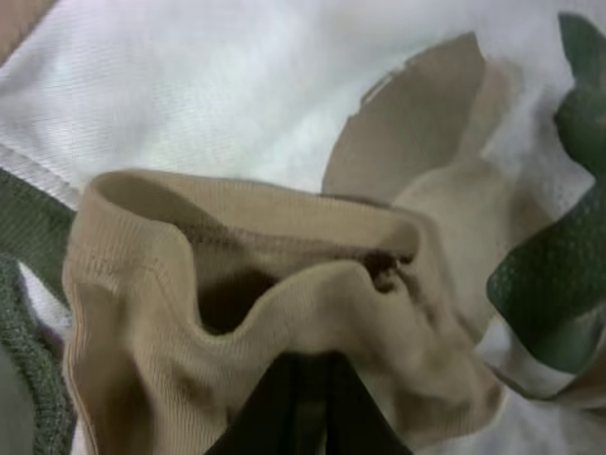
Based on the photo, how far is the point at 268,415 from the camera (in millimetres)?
66

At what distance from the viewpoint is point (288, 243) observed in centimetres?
8.9

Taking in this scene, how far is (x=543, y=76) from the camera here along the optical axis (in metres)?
0.09

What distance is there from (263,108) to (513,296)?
0.233 feet

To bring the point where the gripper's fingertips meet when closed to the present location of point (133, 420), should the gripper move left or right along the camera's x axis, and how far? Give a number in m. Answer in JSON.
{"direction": "left", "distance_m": 0.042}

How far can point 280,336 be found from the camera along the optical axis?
8.8 cm

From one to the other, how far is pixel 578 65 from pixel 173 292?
0.324 ft

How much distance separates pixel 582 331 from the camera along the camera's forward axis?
0.10m

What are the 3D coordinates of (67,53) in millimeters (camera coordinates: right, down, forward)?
(-43, -32, 76)

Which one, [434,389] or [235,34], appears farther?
[434,389]

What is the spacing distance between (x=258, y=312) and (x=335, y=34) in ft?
0.19

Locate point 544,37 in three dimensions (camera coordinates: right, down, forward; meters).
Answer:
(0.051, -0.040, 0.084)

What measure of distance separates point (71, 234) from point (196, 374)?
0.04m

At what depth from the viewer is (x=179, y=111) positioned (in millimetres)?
80

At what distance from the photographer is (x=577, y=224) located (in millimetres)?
90

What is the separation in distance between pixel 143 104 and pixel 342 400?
6.6cm

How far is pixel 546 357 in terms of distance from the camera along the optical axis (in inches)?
3.87

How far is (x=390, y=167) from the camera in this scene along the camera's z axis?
87 millimetres

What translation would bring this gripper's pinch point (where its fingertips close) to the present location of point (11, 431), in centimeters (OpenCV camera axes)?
(-6.9, 1.3, 0.0)

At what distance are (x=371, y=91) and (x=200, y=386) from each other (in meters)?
0.07

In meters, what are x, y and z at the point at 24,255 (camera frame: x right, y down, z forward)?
(-0.059, 0.006, 0.087)

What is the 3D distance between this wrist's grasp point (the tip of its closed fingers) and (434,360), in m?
0.03

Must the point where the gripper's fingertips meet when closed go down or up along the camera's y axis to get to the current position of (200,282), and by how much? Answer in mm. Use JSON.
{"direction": "up", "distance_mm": 22}
